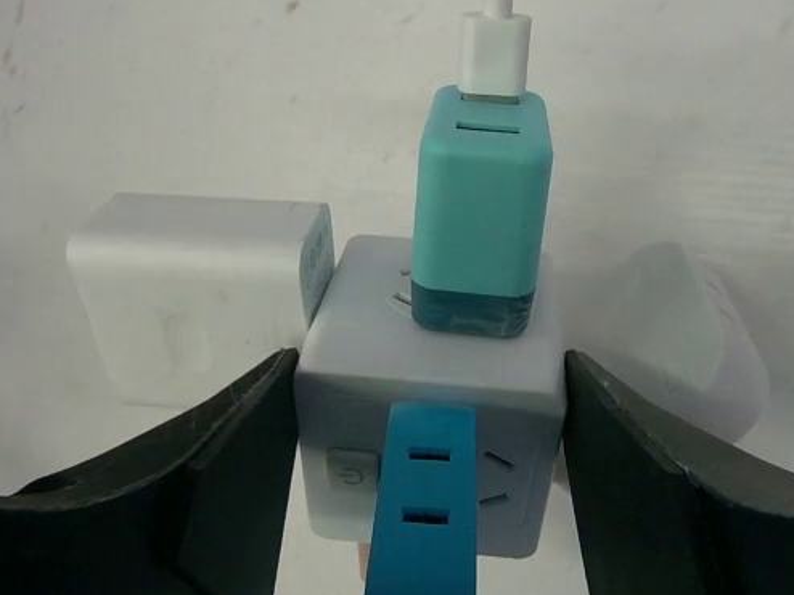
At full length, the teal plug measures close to 49 millimeters.
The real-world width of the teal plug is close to 25 millimeters.
